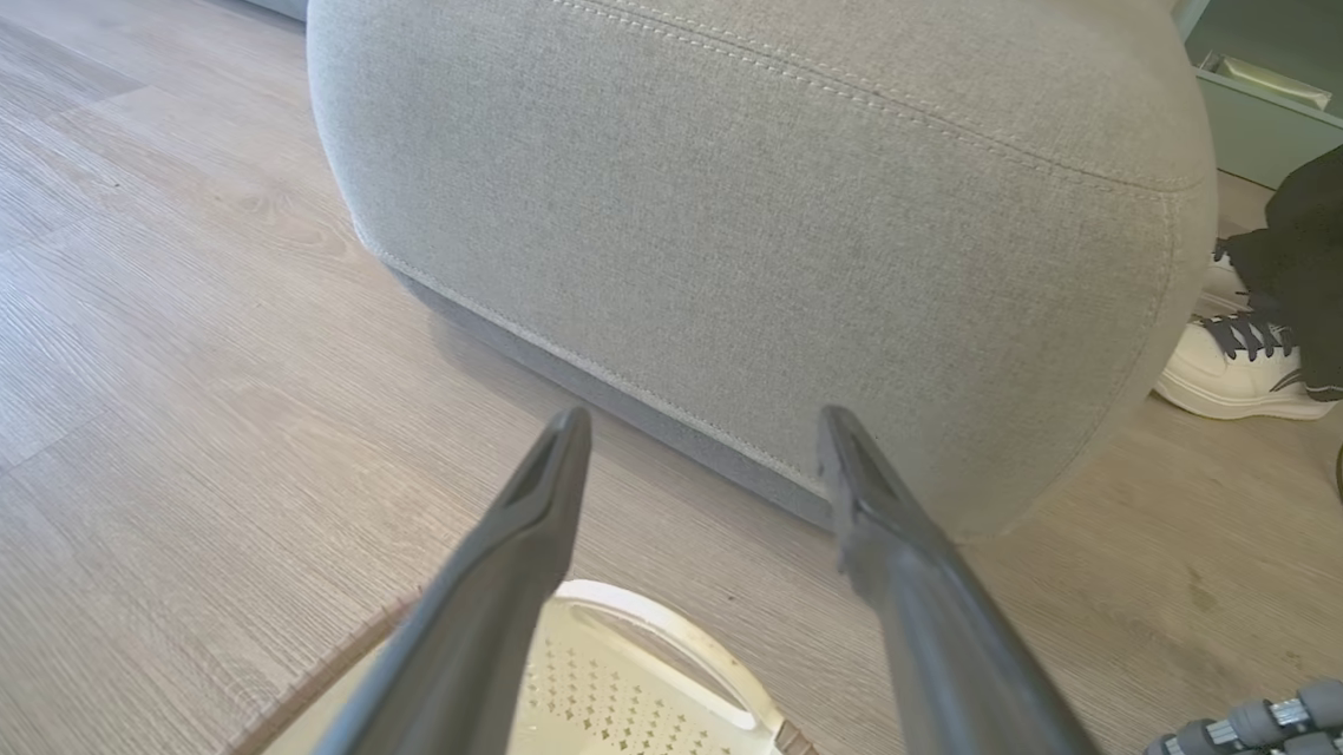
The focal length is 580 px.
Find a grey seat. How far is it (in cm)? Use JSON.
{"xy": [773, 183], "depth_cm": 26.4}
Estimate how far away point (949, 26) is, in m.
0.256
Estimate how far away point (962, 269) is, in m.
0.245
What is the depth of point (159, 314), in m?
0.528
